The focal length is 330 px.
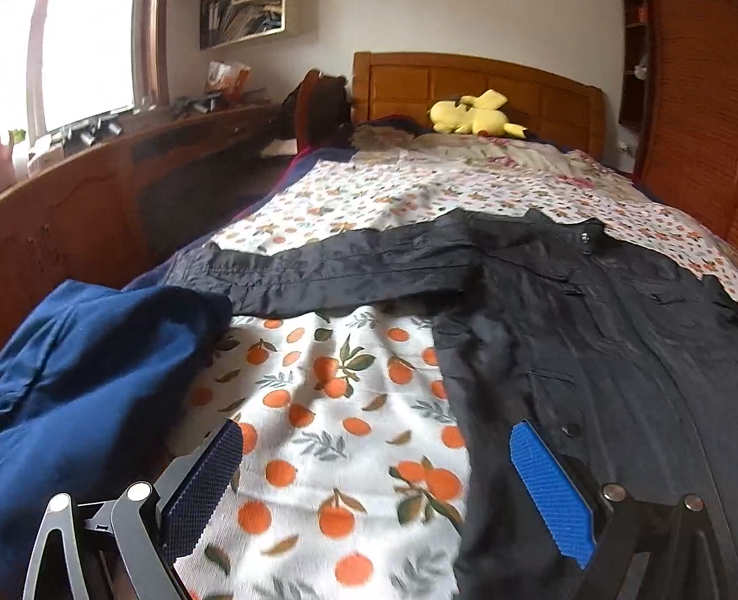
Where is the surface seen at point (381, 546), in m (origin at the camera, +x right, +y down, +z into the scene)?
(0.006, 0.137, 0.146)

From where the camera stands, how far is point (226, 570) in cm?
12.3

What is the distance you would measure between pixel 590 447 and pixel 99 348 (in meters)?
0.415

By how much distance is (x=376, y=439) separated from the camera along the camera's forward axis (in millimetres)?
220

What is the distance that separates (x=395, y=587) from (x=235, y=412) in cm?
16.9

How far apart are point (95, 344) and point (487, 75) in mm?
2014

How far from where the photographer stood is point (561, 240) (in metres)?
0.505

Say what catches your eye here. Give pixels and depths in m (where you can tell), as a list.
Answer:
- crumpled blue garment [75, 376]
- orange-print bedspread [326, 398]: 0.255 m

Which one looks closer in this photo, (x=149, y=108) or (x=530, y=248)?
(x=530, y=248)

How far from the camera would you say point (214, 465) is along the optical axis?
0.275ft

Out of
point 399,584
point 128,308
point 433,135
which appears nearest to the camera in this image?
point 399,584

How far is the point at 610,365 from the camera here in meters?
0.252

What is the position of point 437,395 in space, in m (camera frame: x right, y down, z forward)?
(0.057, 0.078, 0.260)

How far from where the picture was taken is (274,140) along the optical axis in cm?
156.6

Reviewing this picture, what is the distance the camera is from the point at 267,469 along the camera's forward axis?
187 millimetres

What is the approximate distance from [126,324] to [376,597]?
11.25 inches

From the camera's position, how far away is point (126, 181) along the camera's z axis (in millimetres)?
778

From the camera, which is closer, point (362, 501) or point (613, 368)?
point (362, 501)
